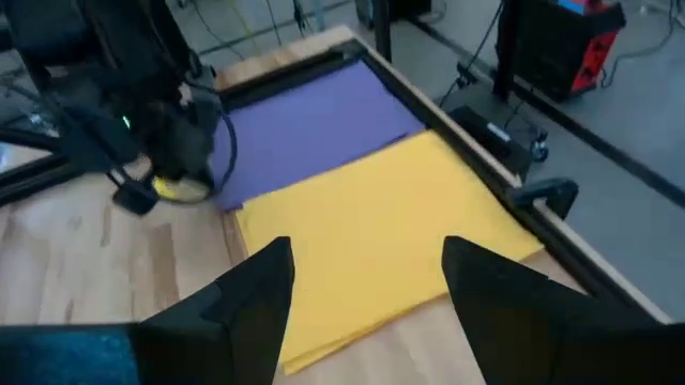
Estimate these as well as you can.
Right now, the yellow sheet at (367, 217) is 34.2 cm from the gripper tips.
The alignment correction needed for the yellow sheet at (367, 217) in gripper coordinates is 2.1 cm right and 13.1 cm down.
